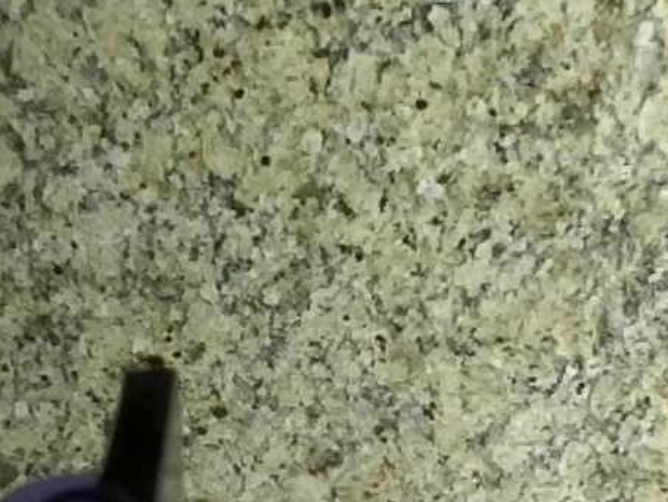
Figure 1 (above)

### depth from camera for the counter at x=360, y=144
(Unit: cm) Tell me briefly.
Roughly 49.6 cm from the viewpoint.

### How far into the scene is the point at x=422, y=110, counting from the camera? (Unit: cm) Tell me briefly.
Approximately 49.1 cm.

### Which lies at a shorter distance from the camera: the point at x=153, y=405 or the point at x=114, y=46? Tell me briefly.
The point at x=153, y=405 sits closer.

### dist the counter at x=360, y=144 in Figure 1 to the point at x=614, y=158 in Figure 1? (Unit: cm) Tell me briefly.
They're about 11.5 cm apart.

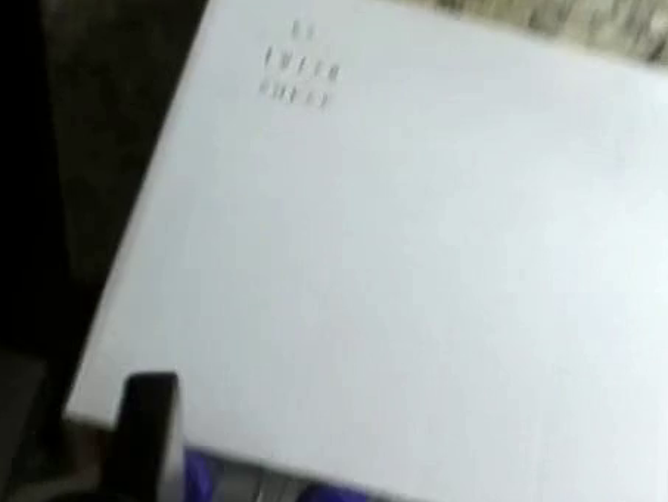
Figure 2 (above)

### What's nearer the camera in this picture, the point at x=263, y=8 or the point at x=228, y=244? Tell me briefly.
The point at x=228, y=244, it seems.

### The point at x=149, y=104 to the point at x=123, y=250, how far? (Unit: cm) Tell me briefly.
It's about 23.5 cm.

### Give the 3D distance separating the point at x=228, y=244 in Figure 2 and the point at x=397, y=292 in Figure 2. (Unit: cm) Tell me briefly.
Roughly 7.3 cm.

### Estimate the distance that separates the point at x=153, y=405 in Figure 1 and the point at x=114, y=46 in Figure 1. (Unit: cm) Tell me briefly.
Straight line: 36.2 cm.

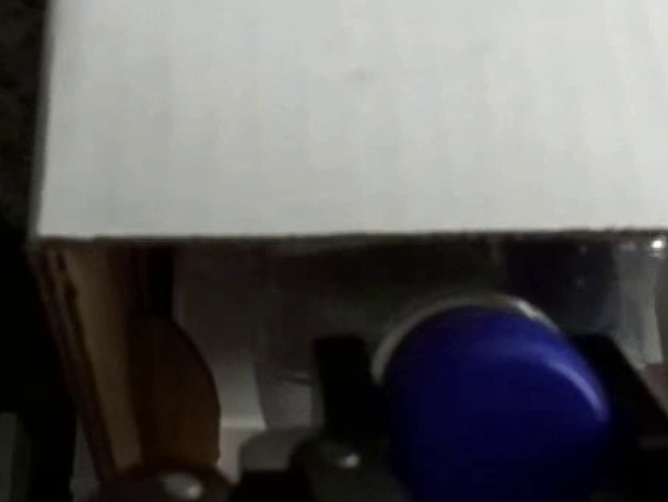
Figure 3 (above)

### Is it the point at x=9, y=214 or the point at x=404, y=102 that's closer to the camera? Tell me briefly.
Going with the point at x=404, y=102.

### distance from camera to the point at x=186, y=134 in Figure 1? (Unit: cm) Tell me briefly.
Looks like 49.4 cm.

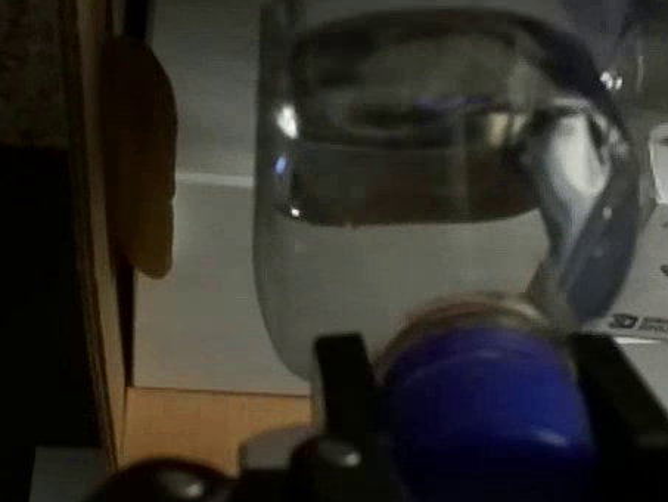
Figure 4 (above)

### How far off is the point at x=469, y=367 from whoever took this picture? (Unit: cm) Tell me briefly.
About 14.8 cm.

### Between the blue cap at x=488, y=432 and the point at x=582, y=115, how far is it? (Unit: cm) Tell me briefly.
~6.2 cm

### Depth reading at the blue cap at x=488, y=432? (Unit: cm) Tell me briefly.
Maybe 14.1 cm.

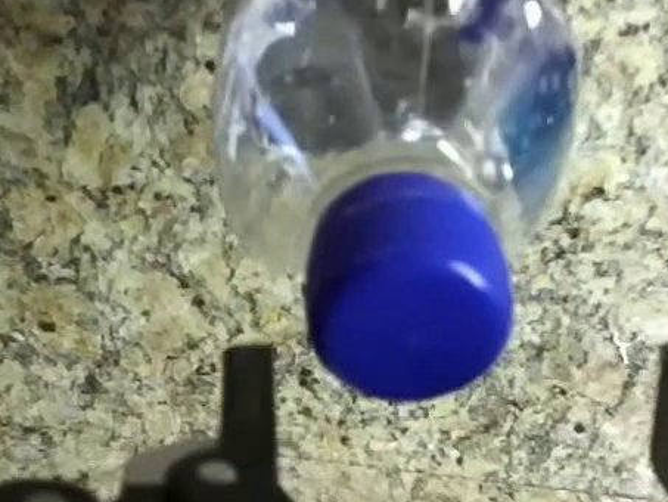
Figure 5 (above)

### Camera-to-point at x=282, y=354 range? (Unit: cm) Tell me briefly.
The point at x=282, y=354 sits about 40.2 cm away.

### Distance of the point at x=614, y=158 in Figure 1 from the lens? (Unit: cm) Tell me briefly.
Maybe 50.1 cm.

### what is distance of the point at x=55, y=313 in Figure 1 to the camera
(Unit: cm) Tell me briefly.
52.7 cm, roughly.

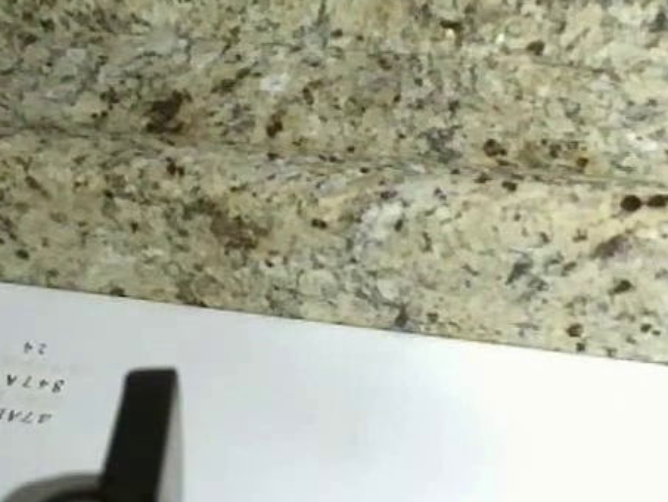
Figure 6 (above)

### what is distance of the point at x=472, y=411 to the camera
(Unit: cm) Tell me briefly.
47.8 cm, roughly.

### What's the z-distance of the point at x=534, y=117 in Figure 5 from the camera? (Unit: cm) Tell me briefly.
About 17.7 cm.

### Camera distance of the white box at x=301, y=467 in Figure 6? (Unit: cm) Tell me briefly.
It's 45.5 cm away.

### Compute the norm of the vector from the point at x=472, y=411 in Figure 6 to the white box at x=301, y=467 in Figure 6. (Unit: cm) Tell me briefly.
roughly 8.1 cm

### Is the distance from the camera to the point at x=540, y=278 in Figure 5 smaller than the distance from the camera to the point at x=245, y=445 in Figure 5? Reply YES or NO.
NO

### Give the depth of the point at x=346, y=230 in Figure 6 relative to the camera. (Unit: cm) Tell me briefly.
Approximately 46.8 cm.

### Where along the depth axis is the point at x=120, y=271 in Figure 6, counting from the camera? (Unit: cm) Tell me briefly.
51.4 cm from the camera.

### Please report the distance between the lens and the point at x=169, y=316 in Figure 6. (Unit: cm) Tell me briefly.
Around 51.9 cm.

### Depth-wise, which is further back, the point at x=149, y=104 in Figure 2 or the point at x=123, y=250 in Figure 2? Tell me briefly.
That's the point at x=149, y=104 in Figure 2.

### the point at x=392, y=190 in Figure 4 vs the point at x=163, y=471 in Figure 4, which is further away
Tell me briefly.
The point at x=392, y=190 in Figure 4 lies farther out.

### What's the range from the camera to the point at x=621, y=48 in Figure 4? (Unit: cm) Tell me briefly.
The depth is 24.0 cm.

